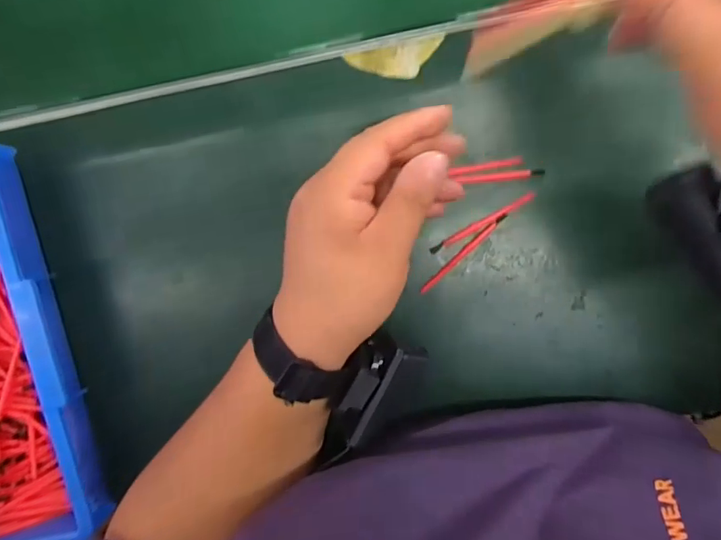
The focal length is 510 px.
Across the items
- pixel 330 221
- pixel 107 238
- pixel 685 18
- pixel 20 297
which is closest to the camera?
pixel 685 18

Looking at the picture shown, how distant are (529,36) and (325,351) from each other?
186 millimetres

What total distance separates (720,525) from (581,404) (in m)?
0.126

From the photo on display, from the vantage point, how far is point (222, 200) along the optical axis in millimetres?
484

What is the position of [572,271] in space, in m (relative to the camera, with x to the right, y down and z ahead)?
(0.152, 0.001, 0.363)

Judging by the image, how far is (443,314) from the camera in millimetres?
364

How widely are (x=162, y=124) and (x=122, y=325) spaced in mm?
171

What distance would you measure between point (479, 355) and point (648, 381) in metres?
0.116

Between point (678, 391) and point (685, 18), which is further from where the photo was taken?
point (678, 391)

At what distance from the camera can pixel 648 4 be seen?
19.7 cm

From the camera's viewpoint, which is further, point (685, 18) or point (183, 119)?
point (183, 119)

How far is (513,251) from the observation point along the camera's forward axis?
1.194ft

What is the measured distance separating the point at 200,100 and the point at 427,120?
26.0 centimetres

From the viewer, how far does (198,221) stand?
46.7 centimetres

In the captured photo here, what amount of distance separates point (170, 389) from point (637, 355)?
371mm

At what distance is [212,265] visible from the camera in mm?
482

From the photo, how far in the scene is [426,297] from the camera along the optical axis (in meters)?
0.362

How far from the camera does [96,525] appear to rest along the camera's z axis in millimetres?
353

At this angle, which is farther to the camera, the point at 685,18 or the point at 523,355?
the point at 523,355

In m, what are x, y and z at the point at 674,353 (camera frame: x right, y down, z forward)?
(0.216, 0.057, 0.348)

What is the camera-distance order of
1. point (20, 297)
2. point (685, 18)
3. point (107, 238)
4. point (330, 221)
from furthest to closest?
point (107, 238), point (20, 297), point (330, 221), point (685, 18)

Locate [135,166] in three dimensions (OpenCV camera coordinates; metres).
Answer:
(-0.184, -0.085, 0.415)

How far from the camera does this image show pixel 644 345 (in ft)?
1.159
